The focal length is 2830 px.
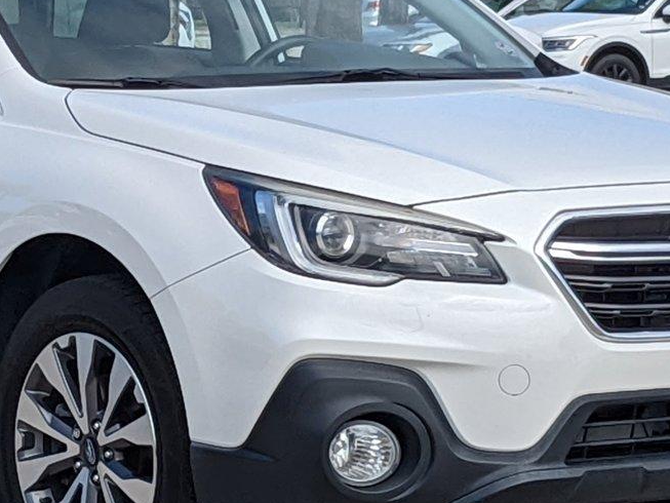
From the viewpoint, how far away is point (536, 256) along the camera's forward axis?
19.8 feet

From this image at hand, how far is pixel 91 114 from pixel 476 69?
1264 mm

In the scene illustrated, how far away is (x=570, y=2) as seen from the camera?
109ft

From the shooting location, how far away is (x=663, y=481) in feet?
20.3

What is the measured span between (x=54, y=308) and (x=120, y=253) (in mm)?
251

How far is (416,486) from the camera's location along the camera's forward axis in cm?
604

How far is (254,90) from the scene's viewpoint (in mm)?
6726

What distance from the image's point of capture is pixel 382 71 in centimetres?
711

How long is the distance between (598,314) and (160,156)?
102cm

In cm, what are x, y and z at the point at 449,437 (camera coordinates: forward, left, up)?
(602, -24, -39)

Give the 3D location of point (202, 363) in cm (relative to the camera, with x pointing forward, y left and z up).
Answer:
(606, 28, -24)

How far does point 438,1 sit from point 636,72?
23361 millimetres

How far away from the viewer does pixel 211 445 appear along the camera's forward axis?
239 inches

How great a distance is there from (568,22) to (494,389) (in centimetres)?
2502

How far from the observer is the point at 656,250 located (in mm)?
6165

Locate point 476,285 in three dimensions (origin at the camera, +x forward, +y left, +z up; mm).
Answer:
(6006, -298, -73)

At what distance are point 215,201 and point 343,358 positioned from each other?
457 mm

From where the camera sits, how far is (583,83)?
731cm
